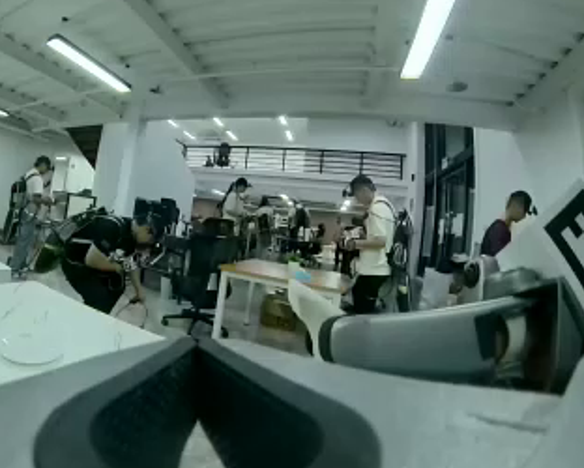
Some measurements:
Prompt: So is point x=291, y=60 further from the camera than 4.2 meters, would you say? Write 1 for yes and 0 for no.
Response: 0

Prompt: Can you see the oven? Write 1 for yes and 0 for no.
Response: 0

Prompt: What's the length of the vector from point x=337, y=15 to the plate at x=34, y=349? [meters] Round it. Number only.
Response: 2.8

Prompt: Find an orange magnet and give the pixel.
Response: No orange magnet in view

Prompt: How far from the camera would you say point x=180, y=62 is? [meters] Round it. Number only.
Response: 2.3

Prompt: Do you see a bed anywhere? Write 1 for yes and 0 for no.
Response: 0

